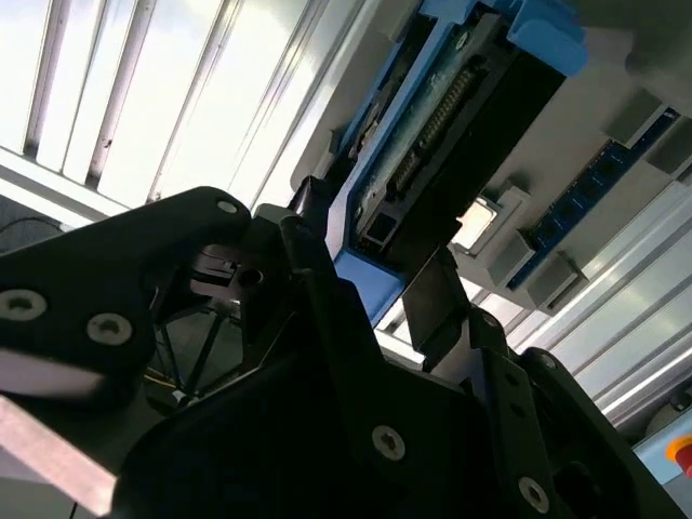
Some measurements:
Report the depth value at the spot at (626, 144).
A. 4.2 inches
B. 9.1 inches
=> B. 9.1 inches
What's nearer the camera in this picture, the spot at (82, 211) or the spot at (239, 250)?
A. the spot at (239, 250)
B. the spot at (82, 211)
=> A. the spot at (239, 250)
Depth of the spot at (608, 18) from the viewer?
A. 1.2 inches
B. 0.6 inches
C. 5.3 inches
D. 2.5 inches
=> C. 5.3 inches
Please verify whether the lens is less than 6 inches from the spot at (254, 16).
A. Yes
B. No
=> B. No
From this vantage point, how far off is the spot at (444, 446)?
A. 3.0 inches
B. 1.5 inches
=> A. 3.0 inches
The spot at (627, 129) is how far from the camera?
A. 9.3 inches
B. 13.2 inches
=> A. 9.3 inches
